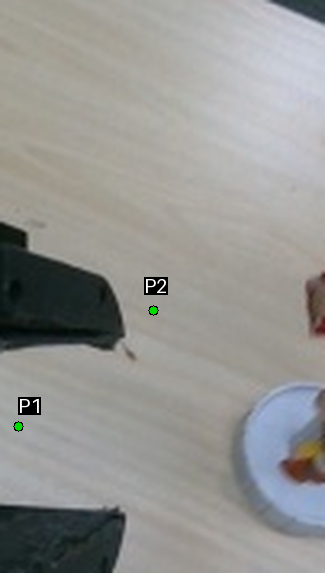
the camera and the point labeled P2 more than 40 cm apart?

no

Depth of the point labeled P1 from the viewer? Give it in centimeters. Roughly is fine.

27 cm

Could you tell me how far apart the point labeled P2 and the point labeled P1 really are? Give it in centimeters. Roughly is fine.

8 cm

